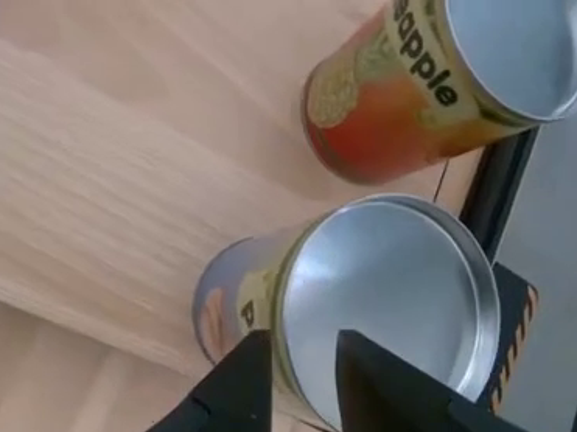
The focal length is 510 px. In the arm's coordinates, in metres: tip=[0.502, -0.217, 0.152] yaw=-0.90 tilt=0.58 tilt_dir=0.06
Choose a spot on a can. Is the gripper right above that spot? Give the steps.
Can: pixel (456, 70)
Where the gripper would land: (267, 359)
Gap right in the image ≈ 0.059 m
Gap up in the image ≈ 0.086 m
Image right, in the arm's axes = (cos(yaw), sin(yaw)) = (cos(-0.90), sin(-0.90)) = (0.622, -0.783)
Image up, in the arm's axes = (-sin(yaw), cos(yaw)) = (0.783, 0.622)
Move = gap right × image right + gap up × image up = 0.059 × (0.622, -0.783) + 0.086 × (0.783, 0.622) = (0.104, 0.007) m
Goal = tip + move = (0.502, -0.217) + (0.104, 0.007) = (0.606, -0.210) m
Length of the move = √(0.104² + 0.007²) = 0.104 m
Lined up (within 0.02 m)? 0.104 ≥ 0.02, so no
